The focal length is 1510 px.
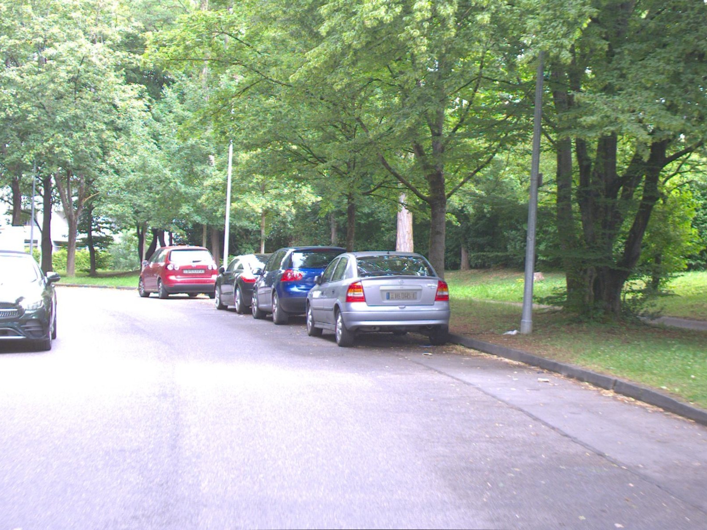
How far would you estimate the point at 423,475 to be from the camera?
10.1 meters

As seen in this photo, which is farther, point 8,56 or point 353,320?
point 8,56

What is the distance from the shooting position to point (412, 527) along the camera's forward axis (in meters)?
8.23

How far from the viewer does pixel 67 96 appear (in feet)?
227

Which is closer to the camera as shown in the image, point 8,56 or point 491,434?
point 491,434

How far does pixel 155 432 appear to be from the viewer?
12.1 meters

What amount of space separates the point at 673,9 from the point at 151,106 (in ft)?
160

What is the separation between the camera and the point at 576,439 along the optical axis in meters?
11.9

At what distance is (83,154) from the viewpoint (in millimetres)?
66414

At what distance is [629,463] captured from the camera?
10799 millimetres

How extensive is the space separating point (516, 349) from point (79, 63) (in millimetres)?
56622

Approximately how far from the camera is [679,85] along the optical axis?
18386 millimetres

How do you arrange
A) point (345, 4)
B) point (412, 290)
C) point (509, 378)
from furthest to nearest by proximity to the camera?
1. point (412, 290)
2. point (345, 4)
3. point (509, 378)

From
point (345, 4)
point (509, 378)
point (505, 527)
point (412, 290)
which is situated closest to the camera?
point (505, 527)

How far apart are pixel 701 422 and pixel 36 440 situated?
556cm

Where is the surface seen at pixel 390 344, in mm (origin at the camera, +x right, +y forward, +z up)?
(575, 23513, -1221)

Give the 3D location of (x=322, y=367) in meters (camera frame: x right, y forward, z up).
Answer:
(-0.39, 18.82, -1.26)

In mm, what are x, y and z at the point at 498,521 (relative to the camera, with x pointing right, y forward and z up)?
(799, 8346, -1406)

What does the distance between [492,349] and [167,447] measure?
10.9 m

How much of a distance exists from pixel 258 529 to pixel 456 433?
440 centimetres

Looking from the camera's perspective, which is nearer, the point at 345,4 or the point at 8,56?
the point at 345,4

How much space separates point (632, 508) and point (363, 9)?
1156 cm

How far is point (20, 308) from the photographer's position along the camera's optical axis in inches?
847
